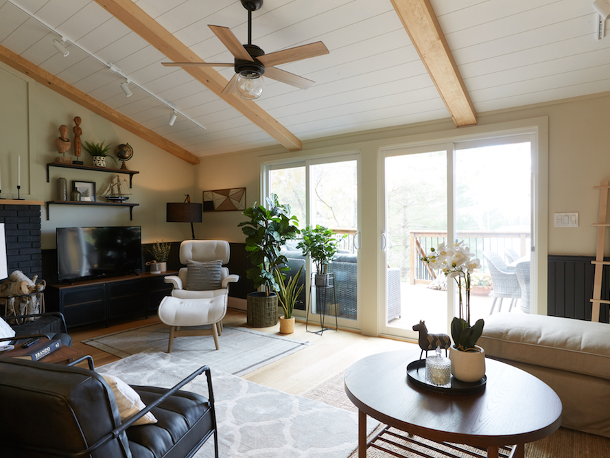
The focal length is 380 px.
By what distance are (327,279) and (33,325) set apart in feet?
9.09

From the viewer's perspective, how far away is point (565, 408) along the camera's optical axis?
2.25m

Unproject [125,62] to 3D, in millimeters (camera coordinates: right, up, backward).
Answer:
(-1711, 1593, -3646)

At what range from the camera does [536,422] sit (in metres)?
1.45

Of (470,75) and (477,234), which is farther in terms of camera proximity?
(477,234)

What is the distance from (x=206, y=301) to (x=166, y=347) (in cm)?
57

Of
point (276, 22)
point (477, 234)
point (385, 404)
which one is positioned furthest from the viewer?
point (477, 234)

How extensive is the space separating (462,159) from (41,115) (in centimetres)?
457

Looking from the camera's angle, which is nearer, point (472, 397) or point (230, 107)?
point (472, 397)

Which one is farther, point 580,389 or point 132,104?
point 132,104

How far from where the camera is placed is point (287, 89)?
365 centimetres

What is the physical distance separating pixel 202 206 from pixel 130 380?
3.19m

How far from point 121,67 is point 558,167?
406 cm

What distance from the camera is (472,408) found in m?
1.57

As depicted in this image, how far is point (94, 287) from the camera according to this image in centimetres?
437

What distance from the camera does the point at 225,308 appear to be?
377cm

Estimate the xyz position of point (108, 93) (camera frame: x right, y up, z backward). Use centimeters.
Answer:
(-225, 156, -437)

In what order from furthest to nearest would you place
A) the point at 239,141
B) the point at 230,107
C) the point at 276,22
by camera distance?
the point at 239,141, the point at 230,107, the point at 276,22

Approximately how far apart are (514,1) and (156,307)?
483 cm

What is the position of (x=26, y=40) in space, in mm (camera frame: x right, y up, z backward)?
(-2643, 1784, -3607)

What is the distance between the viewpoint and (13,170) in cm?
405

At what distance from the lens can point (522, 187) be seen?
11.1 ft

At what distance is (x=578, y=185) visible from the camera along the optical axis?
3.07m
